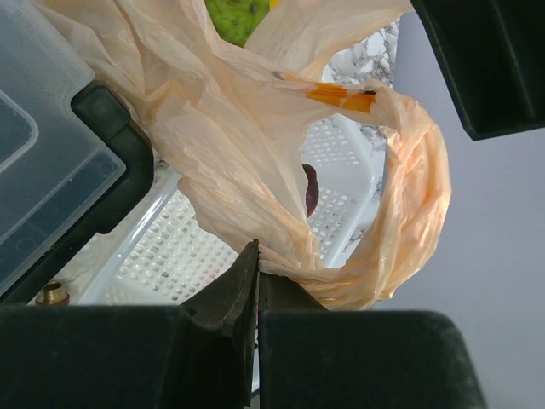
### Tell me if pixel (61, 267) is nearer to the camera than 10 centimetres. Answer yes or no.
no

### Tell me if pixel (47, 54) is nearer to the camera than 16 centimetres. Answer yes or no.
yes

### Tell me if pixel (20, 153) is nearer to the camera than 20 centimetres. Answer yes or no.
yes

